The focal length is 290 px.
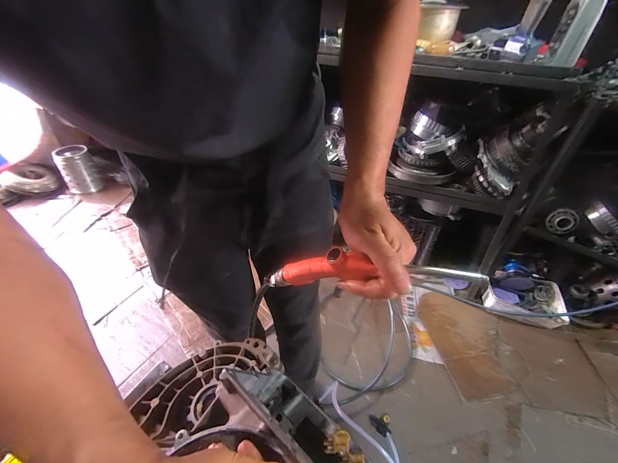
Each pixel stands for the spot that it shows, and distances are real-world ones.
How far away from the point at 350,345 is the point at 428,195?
640 millimetres

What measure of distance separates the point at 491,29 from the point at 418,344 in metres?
1.229

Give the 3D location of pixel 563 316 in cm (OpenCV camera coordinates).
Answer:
(103.8, 34.7, 120.0)

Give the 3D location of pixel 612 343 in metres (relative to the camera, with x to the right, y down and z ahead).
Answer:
(1.262, 0.468, 1.222)

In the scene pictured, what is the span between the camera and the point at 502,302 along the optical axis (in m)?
1.217

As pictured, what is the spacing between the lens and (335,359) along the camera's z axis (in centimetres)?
107.7

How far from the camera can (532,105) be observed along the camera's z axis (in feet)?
3.984

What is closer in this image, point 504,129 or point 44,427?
point 44,427

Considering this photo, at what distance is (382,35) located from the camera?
30.9cm

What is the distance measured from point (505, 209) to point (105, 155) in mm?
2341

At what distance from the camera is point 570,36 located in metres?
0.849

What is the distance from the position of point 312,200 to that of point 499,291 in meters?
1.205

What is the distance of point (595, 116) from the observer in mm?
843

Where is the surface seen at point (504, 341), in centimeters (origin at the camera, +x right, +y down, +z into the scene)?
(78.4, 44.3, 118.0)

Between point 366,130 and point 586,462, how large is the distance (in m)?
1.273

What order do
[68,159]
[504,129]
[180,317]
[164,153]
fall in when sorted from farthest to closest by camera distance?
[68,159] > [180,317] > [504,129] > [164,153]

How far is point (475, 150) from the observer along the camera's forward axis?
3.532ft

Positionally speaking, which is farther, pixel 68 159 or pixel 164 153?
pixel 68 159

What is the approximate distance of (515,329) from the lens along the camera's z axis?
1216 millimetres

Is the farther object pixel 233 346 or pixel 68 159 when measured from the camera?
pixel 68 159

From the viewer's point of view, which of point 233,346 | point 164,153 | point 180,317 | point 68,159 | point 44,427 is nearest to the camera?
point 44,427

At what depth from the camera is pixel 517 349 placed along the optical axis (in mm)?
1159

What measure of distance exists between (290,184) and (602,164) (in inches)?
47.41
